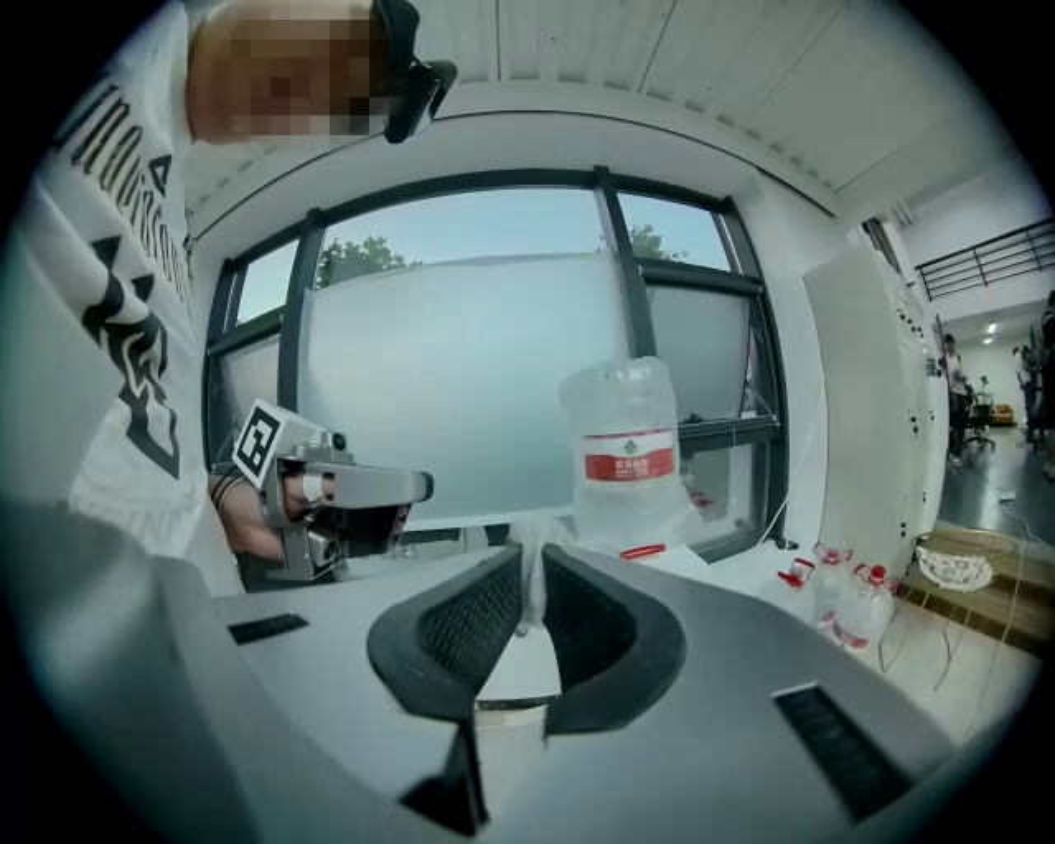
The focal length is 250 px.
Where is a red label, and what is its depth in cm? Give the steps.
Location: (602, 467)
Edges: (585, 469), (672, 463)
Apparent span = √((672 − 585)² + (469 − 463)²) = 87 px
True span ≈ 19.0 cm
Depth = focal length × true span ÷ apparent span = 250 × 19.0 ÷ 87 = 54.6 cm
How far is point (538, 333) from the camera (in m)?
1.080
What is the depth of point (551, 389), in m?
1.086
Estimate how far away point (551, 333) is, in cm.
108.2
